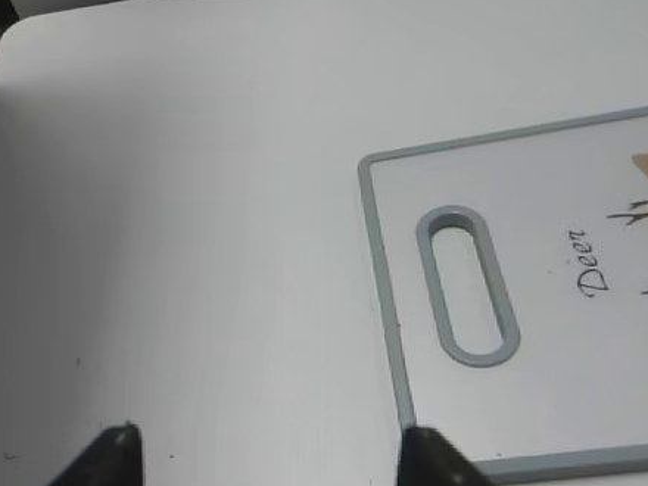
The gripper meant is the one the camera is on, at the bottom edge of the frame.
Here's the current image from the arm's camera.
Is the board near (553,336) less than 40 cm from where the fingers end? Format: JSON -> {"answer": true}
